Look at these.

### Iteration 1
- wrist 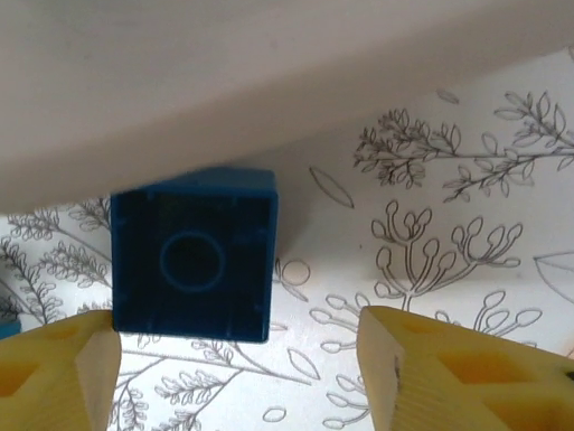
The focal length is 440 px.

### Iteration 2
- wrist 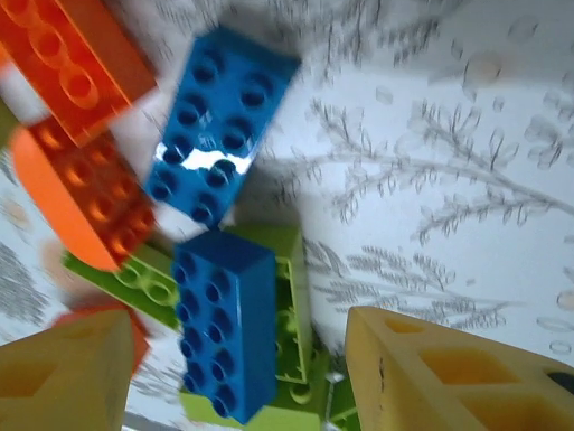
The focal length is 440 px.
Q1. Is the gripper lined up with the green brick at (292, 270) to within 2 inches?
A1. yep

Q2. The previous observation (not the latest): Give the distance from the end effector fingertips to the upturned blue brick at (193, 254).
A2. 0.8 inches

